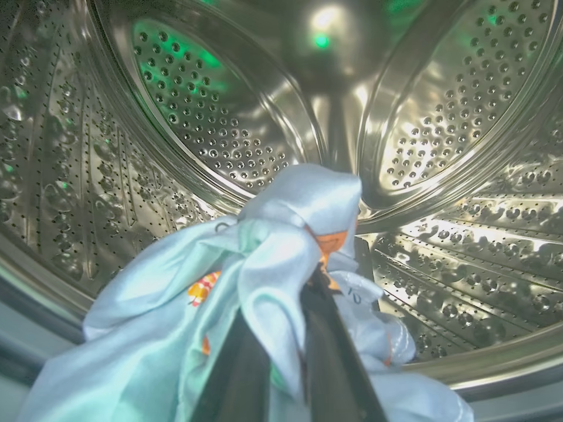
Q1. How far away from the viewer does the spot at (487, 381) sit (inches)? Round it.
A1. about 6 inches

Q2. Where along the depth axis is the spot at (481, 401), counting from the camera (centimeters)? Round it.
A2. about 14 centimeters

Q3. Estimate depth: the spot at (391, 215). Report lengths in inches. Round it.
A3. about 13 inches

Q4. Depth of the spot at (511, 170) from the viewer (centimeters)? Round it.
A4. about 28 centimeters

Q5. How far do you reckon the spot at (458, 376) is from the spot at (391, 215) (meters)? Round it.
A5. about 0.21 meters

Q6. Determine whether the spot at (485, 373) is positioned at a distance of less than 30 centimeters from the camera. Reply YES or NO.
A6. YES

